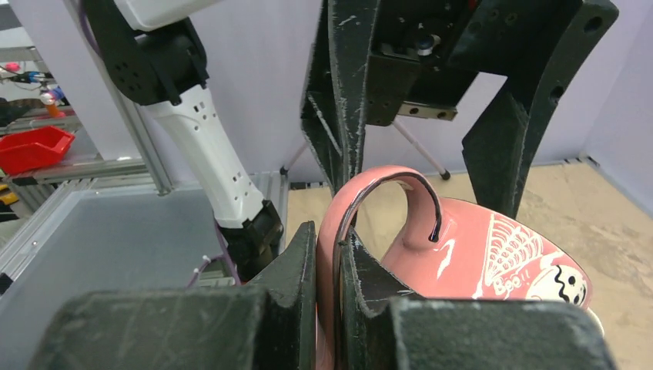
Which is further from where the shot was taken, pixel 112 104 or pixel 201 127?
pixel 112 104

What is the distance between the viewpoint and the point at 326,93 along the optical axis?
184 millimetres

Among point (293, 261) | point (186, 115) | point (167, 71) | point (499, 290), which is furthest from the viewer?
point (186, 115)

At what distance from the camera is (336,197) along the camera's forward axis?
13.3 centimetres

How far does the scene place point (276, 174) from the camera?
824mm

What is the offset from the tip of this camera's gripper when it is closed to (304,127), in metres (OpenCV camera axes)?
(-0.015, -0.063, 0.053)

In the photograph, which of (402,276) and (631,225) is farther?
(631,225)

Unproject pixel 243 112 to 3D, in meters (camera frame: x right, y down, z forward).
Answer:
(-0.193, -0.166, 0.724)

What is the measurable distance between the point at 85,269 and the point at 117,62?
0.470m

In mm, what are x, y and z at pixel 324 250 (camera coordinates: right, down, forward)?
(-3, 20, 107)

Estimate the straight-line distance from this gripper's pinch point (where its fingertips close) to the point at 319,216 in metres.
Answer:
0.563

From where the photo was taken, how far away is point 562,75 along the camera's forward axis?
16.3 centimetres

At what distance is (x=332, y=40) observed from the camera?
0.142 m

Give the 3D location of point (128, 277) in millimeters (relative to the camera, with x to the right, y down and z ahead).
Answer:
(-374, 162, 609)

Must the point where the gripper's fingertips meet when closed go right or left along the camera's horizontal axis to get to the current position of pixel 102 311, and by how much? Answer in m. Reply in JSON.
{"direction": "left", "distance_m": 0.021}

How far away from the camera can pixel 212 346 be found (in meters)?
0.031

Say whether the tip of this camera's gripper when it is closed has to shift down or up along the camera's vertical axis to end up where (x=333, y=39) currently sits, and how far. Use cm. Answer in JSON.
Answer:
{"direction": "up", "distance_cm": 8.9}

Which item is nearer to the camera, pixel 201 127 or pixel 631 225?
pixel 201 127

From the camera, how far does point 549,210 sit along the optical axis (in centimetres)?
66.9

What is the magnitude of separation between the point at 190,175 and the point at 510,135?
0.766 metres

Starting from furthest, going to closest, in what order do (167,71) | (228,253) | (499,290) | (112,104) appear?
1. (112,104)
2. (228,253)
3. (167,71)
4. (499,290)

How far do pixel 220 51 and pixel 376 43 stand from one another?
0.553 meters

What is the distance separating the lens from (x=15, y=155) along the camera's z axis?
1013 millimetres

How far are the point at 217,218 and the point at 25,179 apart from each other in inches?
38.86

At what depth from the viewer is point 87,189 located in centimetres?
84.9

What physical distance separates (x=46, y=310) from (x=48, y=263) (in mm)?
128

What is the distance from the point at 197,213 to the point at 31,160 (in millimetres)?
715
